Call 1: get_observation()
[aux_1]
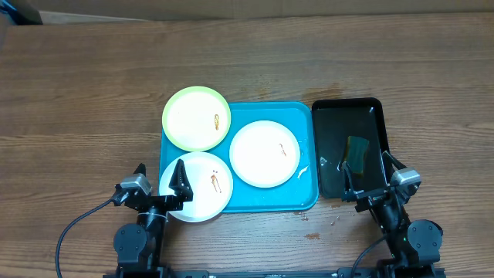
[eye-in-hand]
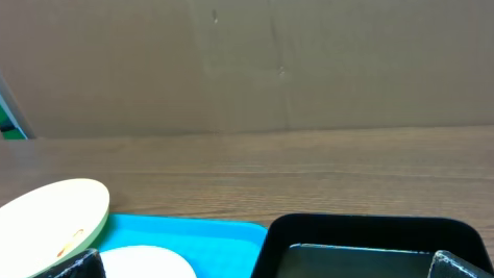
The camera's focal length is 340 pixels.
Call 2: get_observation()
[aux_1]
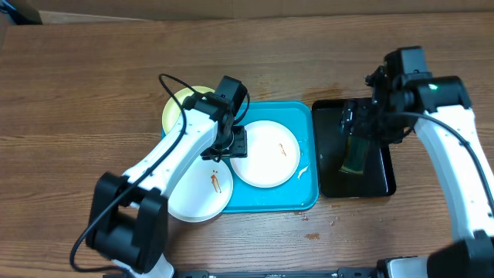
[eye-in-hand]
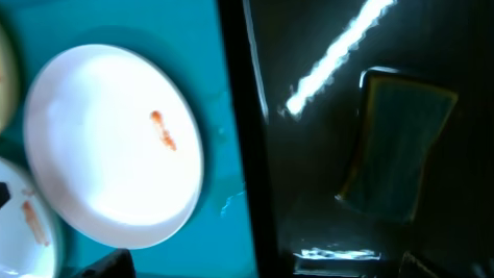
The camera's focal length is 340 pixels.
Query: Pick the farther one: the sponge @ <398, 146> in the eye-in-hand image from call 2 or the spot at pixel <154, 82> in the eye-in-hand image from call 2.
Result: spot at pixel <154, 82> in the eye-in-hand image from call 2
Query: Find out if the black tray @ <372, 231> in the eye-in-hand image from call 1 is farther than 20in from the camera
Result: no
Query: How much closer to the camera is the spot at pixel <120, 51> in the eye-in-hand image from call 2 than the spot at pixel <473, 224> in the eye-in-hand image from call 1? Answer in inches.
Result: 2.1
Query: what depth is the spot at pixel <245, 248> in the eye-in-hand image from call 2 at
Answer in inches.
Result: 11.9
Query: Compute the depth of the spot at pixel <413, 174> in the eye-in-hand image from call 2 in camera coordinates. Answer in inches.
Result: 9.4
